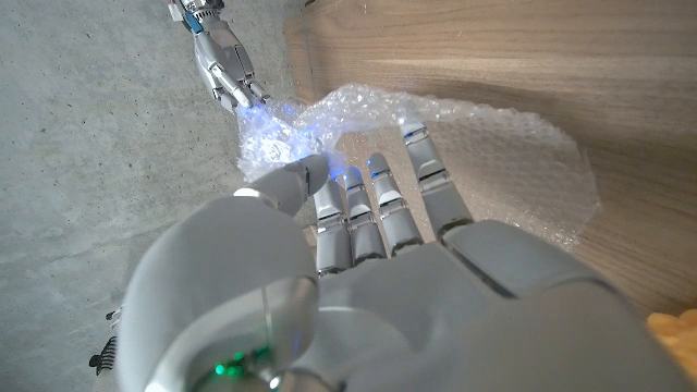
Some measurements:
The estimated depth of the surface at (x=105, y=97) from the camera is 69.9 centimetres.
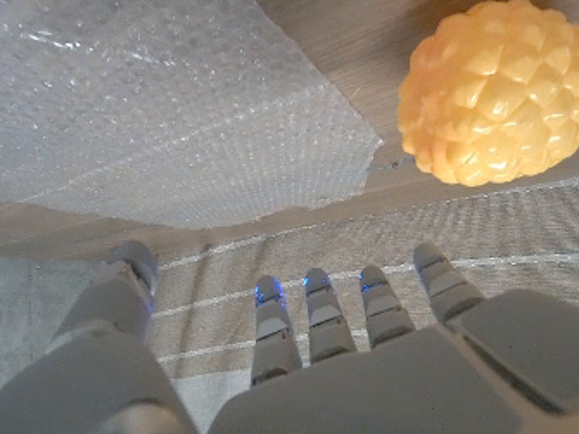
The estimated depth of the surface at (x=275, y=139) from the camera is 35.7 centimetres.
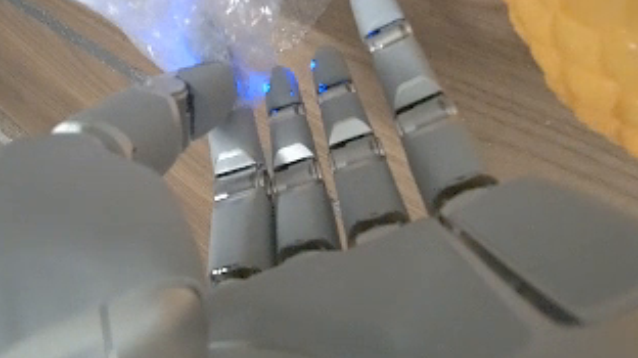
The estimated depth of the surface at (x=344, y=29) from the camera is 25.7 centimetres.
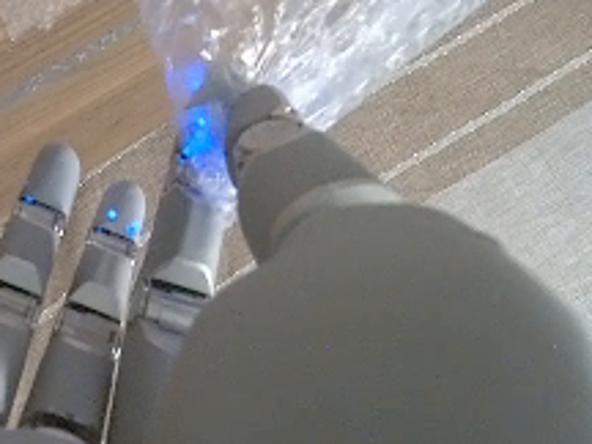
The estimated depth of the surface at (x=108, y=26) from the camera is 52.6 centimetres.
